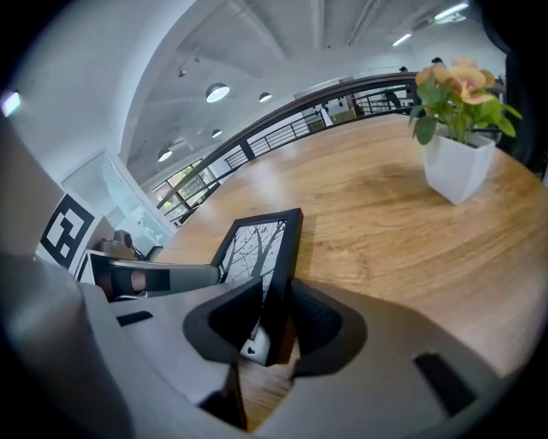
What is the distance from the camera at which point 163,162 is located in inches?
136.99

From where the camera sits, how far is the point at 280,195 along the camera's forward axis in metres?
0.251

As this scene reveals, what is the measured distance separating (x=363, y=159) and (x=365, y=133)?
0.228 metres

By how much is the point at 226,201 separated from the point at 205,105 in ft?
17.180

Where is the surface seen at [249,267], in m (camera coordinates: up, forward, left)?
(-0.053, 0.127, 0.027)

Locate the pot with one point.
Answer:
[458, 138]

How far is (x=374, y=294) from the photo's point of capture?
0.236 ft

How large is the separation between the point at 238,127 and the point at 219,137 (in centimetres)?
105.3

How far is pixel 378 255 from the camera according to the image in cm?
9.0

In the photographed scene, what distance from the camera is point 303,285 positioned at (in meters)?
0.086

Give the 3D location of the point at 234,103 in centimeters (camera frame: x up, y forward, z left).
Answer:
(428.9, 385.0, 155.7)

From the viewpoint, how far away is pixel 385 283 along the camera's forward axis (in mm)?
73

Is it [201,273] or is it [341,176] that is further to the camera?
[341,176]

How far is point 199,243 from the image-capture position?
0.261 metres

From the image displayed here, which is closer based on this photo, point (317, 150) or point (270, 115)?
point (317, 150)

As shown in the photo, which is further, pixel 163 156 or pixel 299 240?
pixel 163 156

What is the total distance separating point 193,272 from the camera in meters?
0.111

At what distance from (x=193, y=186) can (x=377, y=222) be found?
6.063m
